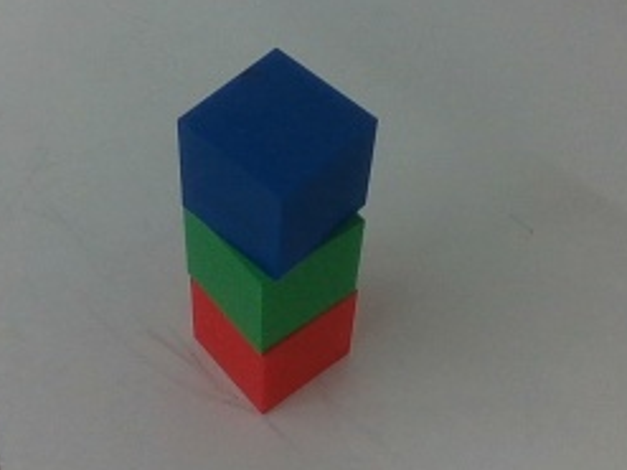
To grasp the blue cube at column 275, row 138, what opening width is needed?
2.7 inches
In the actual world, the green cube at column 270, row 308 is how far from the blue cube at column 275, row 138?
3.1 inches
